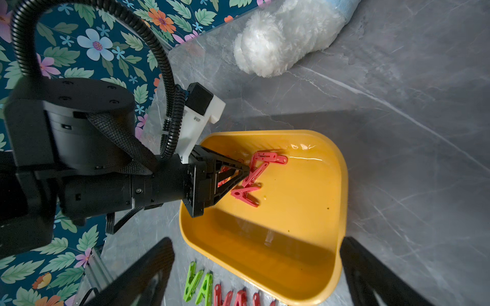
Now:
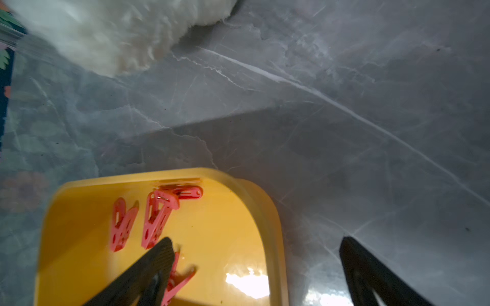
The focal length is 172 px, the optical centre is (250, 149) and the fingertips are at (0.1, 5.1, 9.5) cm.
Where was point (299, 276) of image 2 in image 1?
[351, 223]
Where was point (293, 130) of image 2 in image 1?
[363, 126]
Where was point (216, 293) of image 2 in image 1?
[285, 224]
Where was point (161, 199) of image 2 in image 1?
[259, 159]
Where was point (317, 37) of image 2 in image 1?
[393, 66]
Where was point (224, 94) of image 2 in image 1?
[313, 98]
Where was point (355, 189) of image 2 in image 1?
[407, 171]
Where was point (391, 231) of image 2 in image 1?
[432, 203]
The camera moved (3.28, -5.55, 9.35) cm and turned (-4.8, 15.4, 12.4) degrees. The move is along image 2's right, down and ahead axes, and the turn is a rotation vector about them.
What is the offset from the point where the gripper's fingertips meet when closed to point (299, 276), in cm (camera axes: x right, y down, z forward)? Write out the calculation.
In image 1: (351, 223)
Lens distortion: small
With the camera's turn undone = (351, 223) rotated by (4.8, -15.4, -12.4) degrees = (305, 184)
Parallax in y = 184 - 276 = -92 px
Pixels from centre = 184 - 149 = 35 px
Depth = (focal length * move down - pixels from centre * move ahead) / parallax = (172 * (-5.55) - 35 * 9.35) / (-92) = (-954.6 - 327.25) / (-92) = -1281.85 / (-92) = 13.9 cm
Right of the camera ≈ 3.9 cm
Down from the camera ≈ 9.6 cm
From the fingertips = (right, down, depth) - fingertips = (3.9, 9.6, 13.9) - (0.1, 5.1, 9.5) = (3.8, 4.5, 4.4) cm
Would the fingertips close on that exact spot? no
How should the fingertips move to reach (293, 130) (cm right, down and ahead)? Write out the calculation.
In image 1: (363, 126)
Lens distortion: small
With the camera's turn undone = (363, 126) rotated by (4.8, -15.4, -12.4) degrees = (299, 98)
Parallax in y = 98 - 130 = -32 px
Pixels from centre = 98 - 149 = -51 px
Depth = (focal length * move down - pixels from centre * move ahead) / parallax = (172 * (-5.55) - (-51) * 9.35) / (-32) = (-954.6 - (-476.85)) / (-32) = -477.75 / (-32) = 14.9 cm
Right of the camera = (x - centre x) * depth / focal length = (293 - 250) * 14.9 / 172 = 3.7 cm
Down from the camera = (y - centre y) * depth / focal length = (130 - 149) * 14.9 / 172 = -1.6 cm
From the fingertips = (right, down, depth) - fingertips = (3.7, -1.6, 14.9) - (0.1, 5.1, 9.5) = (3.6, -6.7, 5.4) cm
Would the fingertips close on that exact spot? no
